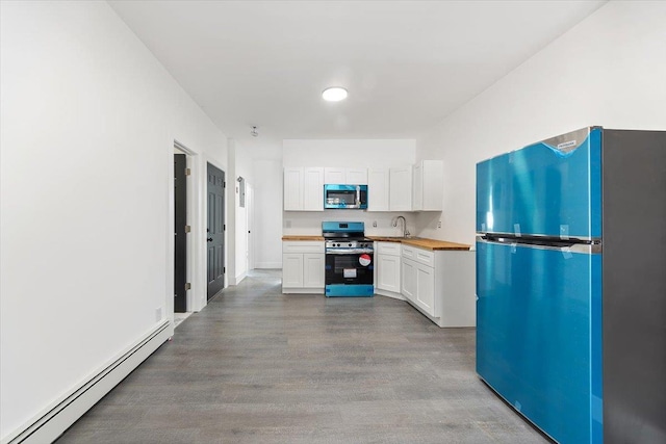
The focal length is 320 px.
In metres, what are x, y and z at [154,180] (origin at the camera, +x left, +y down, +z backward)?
(1.58, -0.37, -2.85)

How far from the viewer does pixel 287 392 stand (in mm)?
2207

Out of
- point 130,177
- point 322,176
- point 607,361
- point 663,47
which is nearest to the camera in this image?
point 607,361

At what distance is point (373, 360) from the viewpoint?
271 cm

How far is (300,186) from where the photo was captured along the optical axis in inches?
211

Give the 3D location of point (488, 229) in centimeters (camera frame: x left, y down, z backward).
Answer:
(-107, 5, -221)

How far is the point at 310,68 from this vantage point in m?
3.00

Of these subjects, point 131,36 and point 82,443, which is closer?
point 82,443

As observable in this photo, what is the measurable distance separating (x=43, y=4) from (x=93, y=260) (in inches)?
55.5

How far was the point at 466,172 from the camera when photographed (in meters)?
3.93

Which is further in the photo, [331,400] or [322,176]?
[322,176]

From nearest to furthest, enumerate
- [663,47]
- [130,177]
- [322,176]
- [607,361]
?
[607,361] < [663,47] < [130,177] < [322,176]

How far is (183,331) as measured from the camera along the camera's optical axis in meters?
3.39

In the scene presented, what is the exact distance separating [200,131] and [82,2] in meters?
2.16

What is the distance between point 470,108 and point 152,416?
4.18 meters

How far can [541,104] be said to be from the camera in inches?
106

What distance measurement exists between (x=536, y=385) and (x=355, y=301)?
3061 mm

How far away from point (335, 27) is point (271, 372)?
2669 millimetres

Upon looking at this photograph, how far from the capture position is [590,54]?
2.25 m

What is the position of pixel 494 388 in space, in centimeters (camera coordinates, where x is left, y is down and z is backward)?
(-110, 113, -217)

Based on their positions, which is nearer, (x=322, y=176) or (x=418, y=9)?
(x=418, y=9)

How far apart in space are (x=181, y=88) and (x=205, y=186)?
1.22m

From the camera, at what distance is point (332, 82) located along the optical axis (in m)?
3.32
